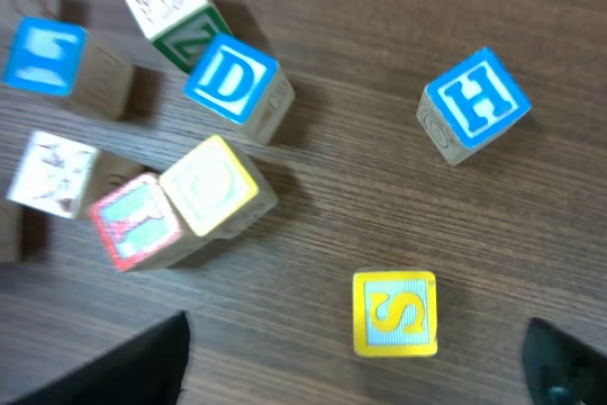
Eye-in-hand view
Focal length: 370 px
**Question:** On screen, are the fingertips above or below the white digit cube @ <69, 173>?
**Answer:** below

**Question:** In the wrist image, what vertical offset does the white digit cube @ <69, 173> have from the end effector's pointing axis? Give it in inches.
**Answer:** up: 0.8

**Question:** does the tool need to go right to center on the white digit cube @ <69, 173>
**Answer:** no

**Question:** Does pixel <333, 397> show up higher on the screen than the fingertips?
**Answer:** no

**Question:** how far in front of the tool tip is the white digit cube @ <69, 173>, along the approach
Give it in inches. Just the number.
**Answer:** 2.4

